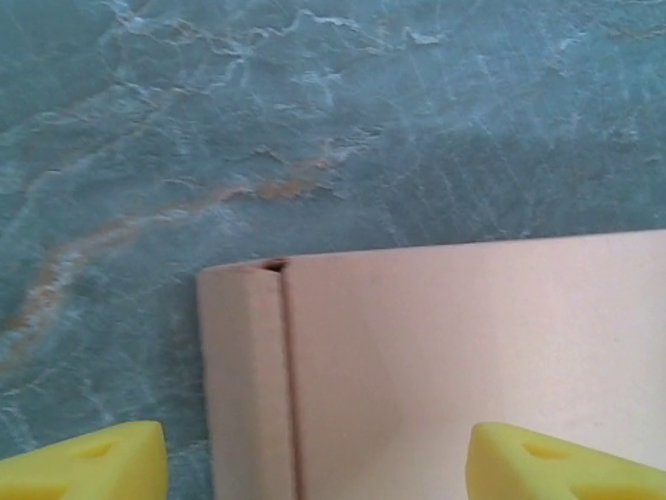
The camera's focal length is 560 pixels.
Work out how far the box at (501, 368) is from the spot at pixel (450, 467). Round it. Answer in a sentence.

They're about 2 centimeters apart.

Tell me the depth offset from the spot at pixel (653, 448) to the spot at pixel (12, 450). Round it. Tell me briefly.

-3 centimeters, approximately.

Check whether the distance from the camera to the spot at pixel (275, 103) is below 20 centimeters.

yes

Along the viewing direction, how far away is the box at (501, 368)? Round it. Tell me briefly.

Approximately 12 centimeters.

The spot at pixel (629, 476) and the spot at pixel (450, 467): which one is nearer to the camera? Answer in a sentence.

The spot at pixel (629, 476) is in front.

